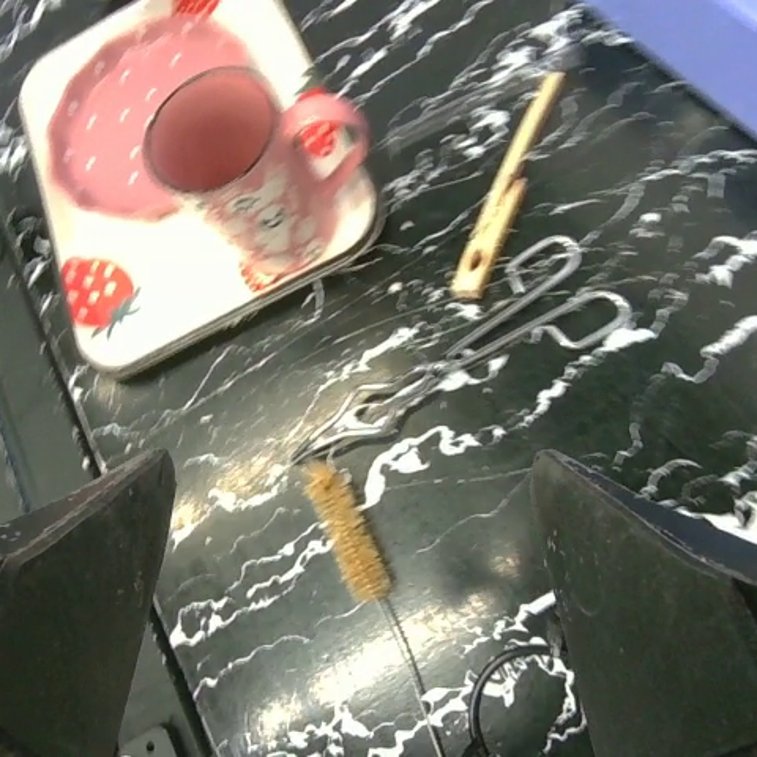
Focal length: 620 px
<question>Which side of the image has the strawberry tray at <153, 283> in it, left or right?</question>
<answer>left</answer>
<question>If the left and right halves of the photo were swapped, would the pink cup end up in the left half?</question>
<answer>no</answer>
